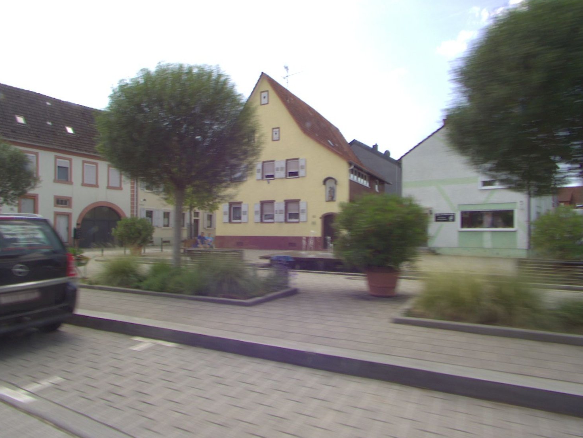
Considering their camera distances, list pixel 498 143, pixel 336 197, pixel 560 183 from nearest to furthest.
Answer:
pixel 498 143
pixel 560 183
pixel 336 197

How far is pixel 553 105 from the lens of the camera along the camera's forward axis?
15.1ft

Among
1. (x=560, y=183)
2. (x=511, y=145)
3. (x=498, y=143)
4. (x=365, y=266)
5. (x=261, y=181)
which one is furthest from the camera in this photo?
(x=261, y=181)

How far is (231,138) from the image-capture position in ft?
25.3

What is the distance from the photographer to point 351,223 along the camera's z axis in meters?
8.01

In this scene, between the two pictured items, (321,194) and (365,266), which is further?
(321,194)

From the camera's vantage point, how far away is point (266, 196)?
28768 mm

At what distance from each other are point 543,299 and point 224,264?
16.8 feet

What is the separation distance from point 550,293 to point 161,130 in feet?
21.3

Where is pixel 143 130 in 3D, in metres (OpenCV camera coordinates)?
(-2.82, -1.61, 7.30)

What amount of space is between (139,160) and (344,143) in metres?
34.6

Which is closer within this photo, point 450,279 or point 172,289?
point 450,279

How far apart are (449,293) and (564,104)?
259 centimetres

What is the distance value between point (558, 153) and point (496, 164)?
689 mm

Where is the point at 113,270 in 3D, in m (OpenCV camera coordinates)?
(-4.00, 1.11, 8.50)

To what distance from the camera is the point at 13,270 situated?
417 cm

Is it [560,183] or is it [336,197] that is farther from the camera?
[336,197]

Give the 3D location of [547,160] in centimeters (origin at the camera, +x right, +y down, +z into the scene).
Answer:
(367, -81, 579)

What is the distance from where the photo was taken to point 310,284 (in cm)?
961

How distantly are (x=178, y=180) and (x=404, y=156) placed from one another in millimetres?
21179

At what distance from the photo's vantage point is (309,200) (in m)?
27.3

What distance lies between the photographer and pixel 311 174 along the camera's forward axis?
89.5ft

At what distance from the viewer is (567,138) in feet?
19.4
